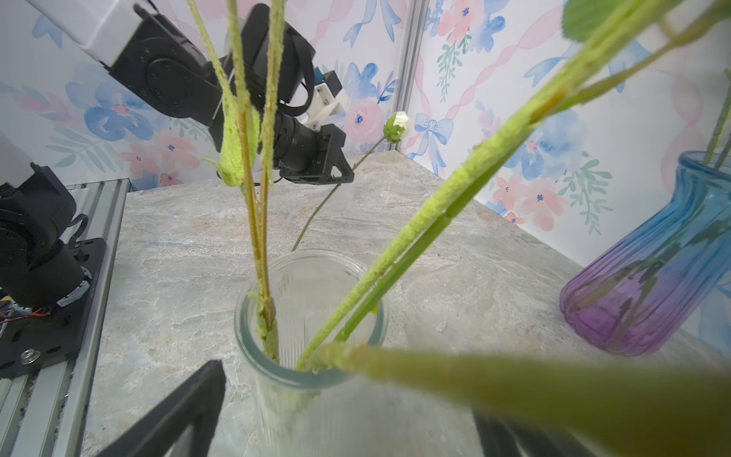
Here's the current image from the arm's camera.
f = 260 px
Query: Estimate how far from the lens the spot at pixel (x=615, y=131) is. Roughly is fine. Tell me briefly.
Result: The depth of the spot at pixel (x=615, y=131) is 41 cm.
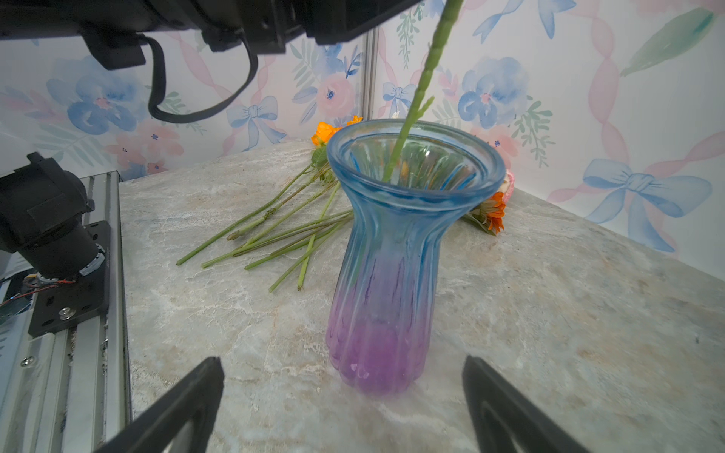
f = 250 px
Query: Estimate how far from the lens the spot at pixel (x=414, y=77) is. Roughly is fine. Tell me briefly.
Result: The depth of the spot at pixel (x=414, y=77) is 71 cm.
